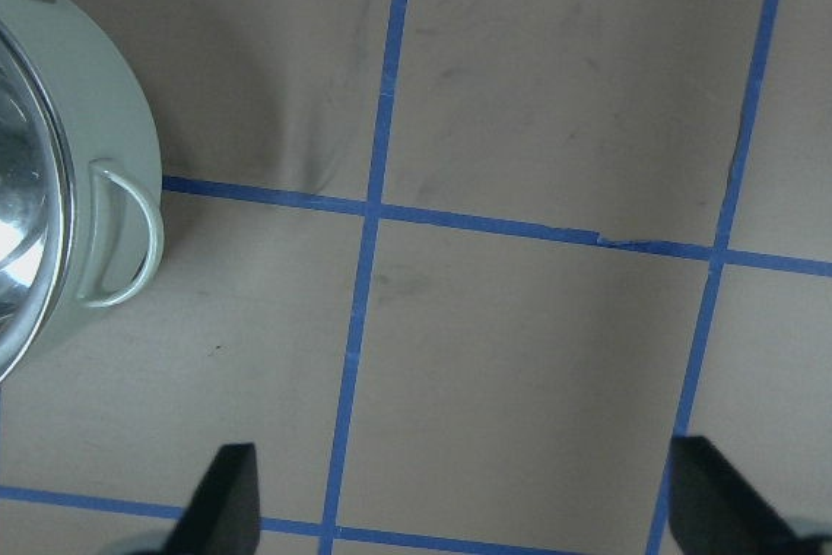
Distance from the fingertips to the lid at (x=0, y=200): 36.6 cm.
